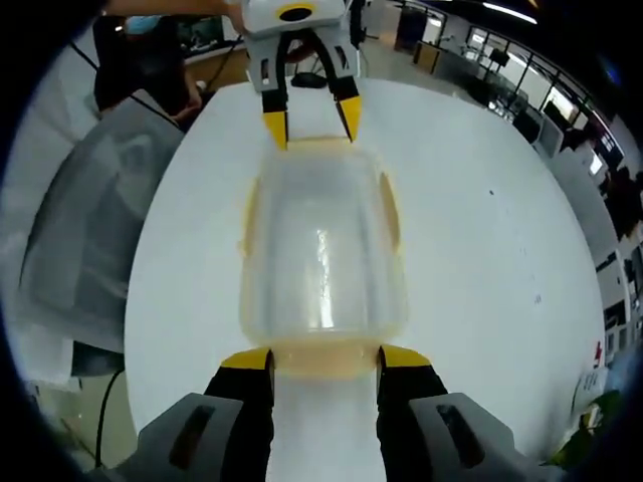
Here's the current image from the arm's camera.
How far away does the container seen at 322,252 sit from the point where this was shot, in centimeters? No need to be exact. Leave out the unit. 21
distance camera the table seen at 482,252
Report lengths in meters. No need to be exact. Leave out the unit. 0.24
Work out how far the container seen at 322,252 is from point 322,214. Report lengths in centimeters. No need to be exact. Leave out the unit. 5
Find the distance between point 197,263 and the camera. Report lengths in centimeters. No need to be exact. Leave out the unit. 21
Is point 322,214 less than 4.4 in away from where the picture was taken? no
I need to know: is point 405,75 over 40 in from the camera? yes
